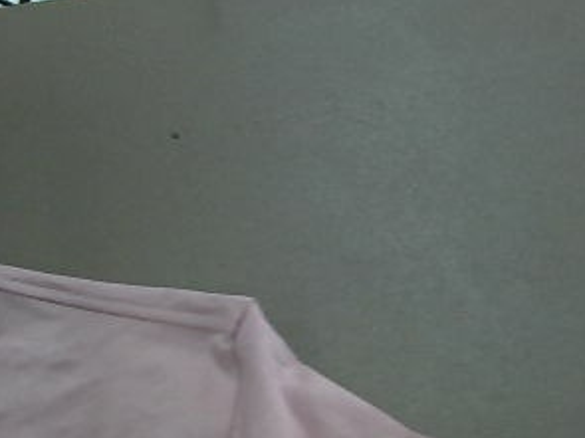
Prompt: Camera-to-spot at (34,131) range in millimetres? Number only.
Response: 340

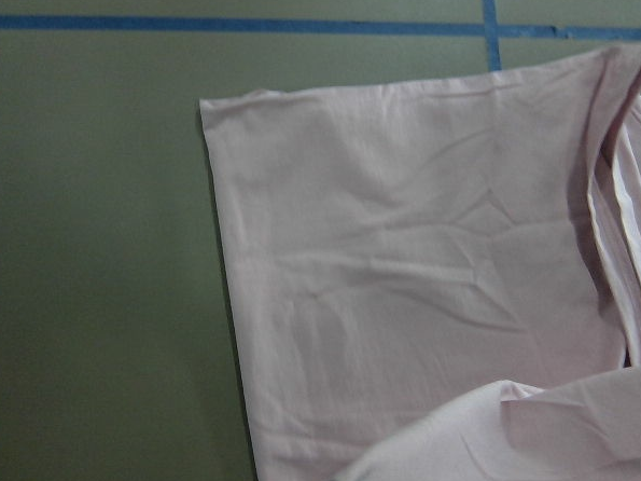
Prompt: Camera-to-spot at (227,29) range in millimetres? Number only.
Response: 356

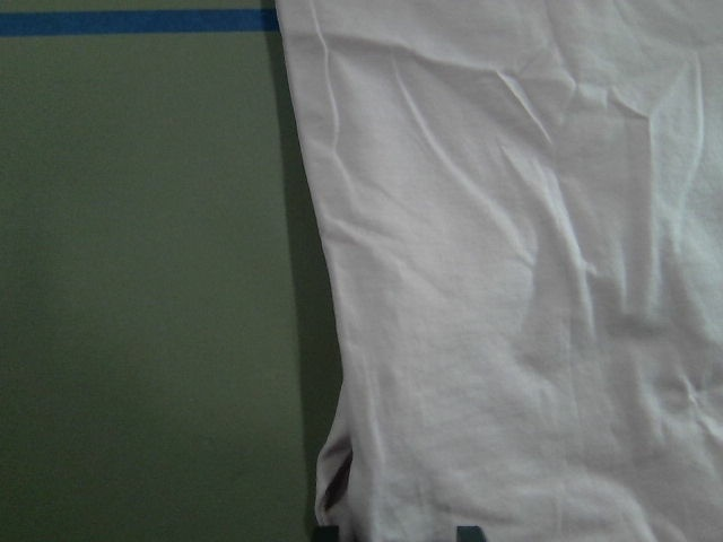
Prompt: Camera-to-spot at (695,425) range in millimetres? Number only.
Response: 190

